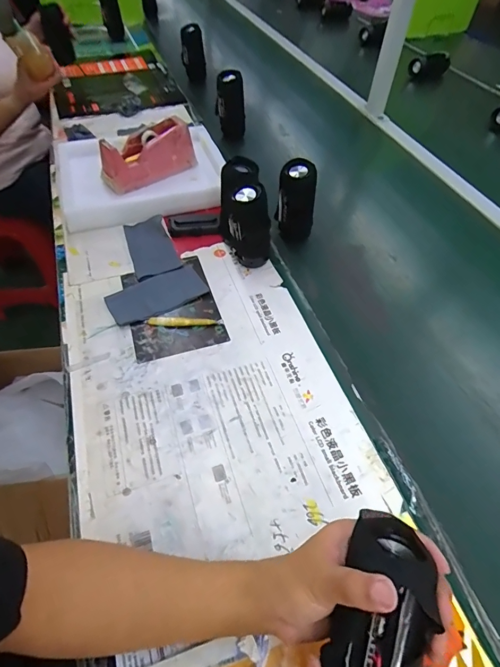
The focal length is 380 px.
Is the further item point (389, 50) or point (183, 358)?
point (389, 50)

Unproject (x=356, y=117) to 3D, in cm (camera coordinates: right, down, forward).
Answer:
(38.8, -78.2, 138.4)

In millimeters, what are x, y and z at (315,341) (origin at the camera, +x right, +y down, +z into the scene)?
(104, 12, 603)

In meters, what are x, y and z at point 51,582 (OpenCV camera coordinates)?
(-0.178, 0.223, 0.341)

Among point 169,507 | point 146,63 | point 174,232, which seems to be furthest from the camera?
point 146,63

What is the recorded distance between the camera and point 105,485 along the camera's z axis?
18.38 inches

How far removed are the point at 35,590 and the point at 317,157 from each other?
1.312 m

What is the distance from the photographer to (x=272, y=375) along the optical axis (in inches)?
22.41

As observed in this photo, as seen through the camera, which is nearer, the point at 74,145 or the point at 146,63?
the point at 74,145

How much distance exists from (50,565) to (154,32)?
6.113ft

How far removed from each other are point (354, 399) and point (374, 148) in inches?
45.63

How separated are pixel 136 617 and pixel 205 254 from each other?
1.859 ft

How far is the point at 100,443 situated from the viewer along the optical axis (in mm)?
498

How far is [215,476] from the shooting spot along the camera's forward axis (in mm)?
475

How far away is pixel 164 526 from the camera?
1.441 ft

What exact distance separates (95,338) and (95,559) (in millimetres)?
335

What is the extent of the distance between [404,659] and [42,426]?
3.328ft

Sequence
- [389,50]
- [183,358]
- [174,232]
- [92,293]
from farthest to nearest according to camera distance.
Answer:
[389,50], [174,232], [92,293], [183,358]

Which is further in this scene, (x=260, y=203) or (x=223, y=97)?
(x=223, y=97)

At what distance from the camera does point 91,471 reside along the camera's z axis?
1.559ft

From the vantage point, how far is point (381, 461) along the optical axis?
1.610 feet

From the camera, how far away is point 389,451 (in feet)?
1.620

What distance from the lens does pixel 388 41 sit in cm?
103.8
